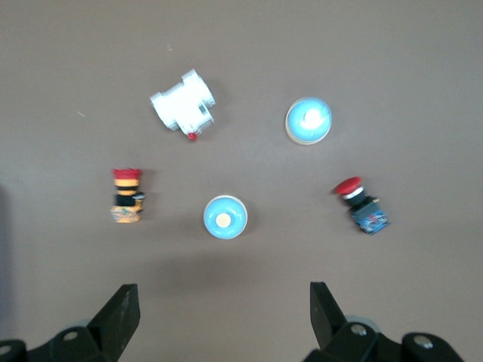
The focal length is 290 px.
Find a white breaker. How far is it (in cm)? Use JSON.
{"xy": [182, 107], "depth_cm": 39.9}
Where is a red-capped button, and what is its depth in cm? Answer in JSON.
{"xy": [348, 186], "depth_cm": 39.8}
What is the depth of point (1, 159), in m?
0.447
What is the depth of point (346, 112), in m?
0.424
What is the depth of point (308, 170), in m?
0.429
